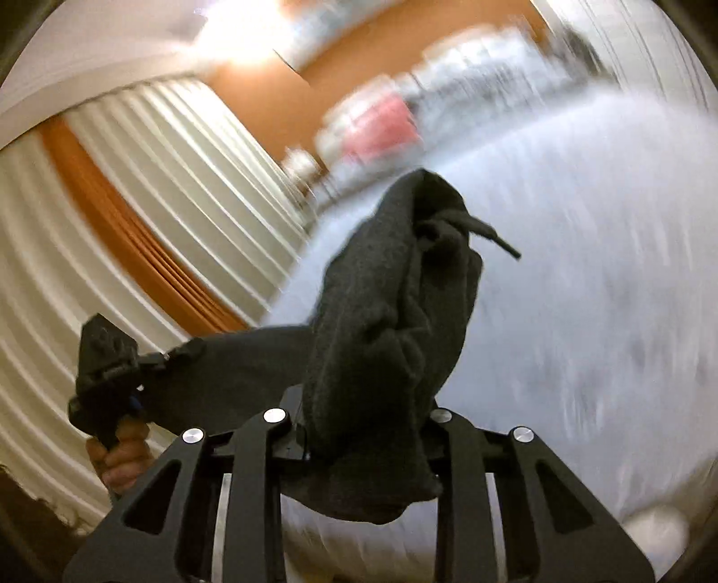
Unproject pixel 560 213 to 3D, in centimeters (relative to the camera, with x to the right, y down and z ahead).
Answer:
(36.1, -14.6, 38.0)

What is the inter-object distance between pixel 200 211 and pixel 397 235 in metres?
1.76

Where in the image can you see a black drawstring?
(494, 238)

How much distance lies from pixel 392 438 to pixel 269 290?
1.77m

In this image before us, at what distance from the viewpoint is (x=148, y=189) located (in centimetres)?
116.0

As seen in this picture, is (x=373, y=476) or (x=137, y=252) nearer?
(x=373, y=476)

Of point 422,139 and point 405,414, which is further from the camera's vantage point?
point 422,139

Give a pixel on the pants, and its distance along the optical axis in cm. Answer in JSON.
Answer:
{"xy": [391, 314], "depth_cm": 7.3}

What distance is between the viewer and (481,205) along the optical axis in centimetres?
57.3

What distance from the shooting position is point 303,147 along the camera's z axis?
2072mm

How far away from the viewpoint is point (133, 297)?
3.369ft

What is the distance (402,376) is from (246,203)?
2.02 meters

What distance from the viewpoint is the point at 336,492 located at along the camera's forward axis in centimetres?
6.9

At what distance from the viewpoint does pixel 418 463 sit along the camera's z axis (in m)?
0.06

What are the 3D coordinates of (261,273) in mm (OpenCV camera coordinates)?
(-632, -144, 1724)

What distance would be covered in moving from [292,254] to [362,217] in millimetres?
1044

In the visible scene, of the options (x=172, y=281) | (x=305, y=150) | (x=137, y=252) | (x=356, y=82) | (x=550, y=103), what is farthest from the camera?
(x=305, y=150)

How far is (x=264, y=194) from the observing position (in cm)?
194.6

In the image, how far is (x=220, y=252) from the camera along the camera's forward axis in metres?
1.51

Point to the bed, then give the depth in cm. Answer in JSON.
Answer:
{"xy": [584, 292], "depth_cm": 26.6}
